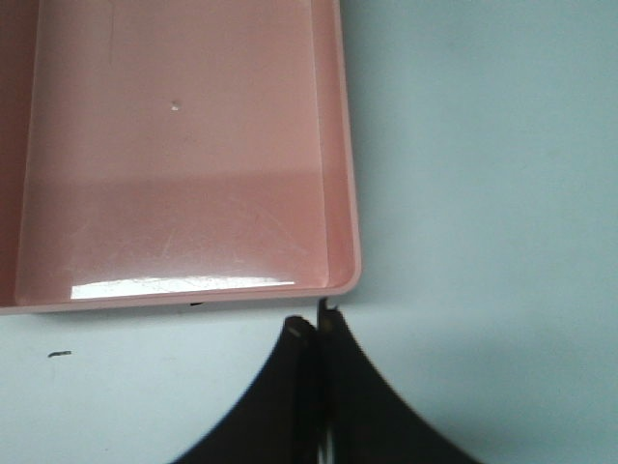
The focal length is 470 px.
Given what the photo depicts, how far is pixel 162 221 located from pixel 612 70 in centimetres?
38.1

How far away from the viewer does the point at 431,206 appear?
362 millimetres

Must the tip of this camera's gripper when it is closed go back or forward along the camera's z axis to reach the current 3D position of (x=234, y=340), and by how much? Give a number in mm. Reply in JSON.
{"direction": "forward", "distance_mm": 217}

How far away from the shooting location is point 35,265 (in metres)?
0.340

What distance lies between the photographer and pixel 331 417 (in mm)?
79

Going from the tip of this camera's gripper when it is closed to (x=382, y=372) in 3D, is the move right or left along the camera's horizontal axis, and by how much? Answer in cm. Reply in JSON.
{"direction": "right", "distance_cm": 5.0}

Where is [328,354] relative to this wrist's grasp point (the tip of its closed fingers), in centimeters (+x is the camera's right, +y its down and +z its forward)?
(0.1, -0.6, -2.4)

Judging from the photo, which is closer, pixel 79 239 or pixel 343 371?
pixel 343 371

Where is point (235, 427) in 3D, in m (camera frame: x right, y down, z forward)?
(-0.010, 0.030, 0.070)

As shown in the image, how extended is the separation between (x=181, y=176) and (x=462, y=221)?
0.215 metres

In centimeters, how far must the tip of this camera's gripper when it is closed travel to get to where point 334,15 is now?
23.2

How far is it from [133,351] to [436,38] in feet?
1.109

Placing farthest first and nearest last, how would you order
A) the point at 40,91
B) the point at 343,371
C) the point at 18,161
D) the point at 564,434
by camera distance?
the point at 40,91
the point at 18,161
the point at 564,434
the point at 343,371

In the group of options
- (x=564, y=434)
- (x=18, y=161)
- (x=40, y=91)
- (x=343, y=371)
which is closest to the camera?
(x=343, y=371)

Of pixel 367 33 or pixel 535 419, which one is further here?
pixel 367 33

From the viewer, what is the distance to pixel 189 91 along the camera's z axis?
14.86 inches

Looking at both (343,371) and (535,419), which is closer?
(343,371)

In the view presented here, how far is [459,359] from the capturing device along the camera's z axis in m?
0.334

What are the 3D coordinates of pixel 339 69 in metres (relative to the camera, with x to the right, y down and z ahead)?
(0.019, -0.086, 0.271)

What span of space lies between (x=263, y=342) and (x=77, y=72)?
0.840 feet

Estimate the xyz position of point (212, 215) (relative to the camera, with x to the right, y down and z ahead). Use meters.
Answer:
(-0.069, -0.004, 0.353)

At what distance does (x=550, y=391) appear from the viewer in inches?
13.00

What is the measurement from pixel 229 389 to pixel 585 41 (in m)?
0.396

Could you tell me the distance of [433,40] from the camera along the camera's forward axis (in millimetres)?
396

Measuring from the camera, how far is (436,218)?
0.359 meters

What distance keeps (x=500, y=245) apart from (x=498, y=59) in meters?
0.155

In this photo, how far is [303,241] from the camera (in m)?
0.350
